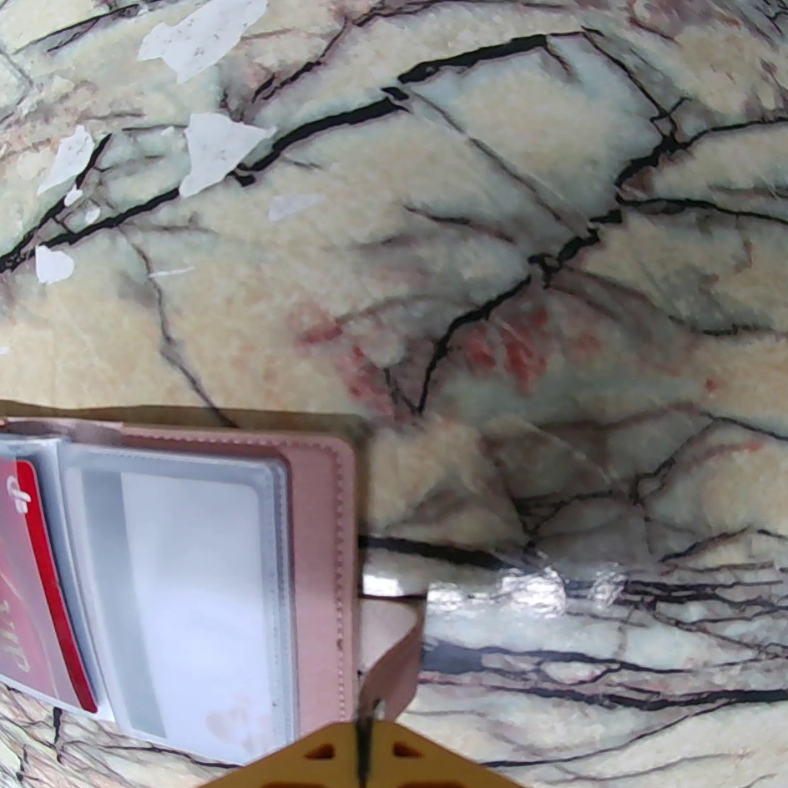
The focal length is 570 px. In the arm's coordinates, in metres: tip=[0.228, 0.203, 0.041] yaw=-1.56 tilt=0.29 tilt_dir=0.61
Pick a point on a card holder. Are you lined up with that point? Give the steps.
Card holder: pixel (318, 577)
Where the gripper would land: (406, 590)
Offset right in the picture ≈ -0.019 m
Offset up in the picture ≈ 0.007 m
Picture right, in the arm's axes = (cos(yaw), sin(yaw)) = (cos(-1.56), sin(-1.56)) = (0.011, -1.000)
Picture up, in the arm's axes = (-sin(yaw), cos(yaw)) = (1.000, 0.011)
Move = offset right × picture right + offset up × picture up = -0.019 × (0.011, -1.000) + 0.007 × (1.000, 0.011) = (0.007, 0.019) m
Goal = tip + move = (0.228, 0.203) + (0.007, 0.019) = (0.235, 0.222) m
Distance to move = √(0.007² + 0.019²) = 0.02025 m
Lined up (within 0.02 m)? 0.02025 ≥ 0.02, so no
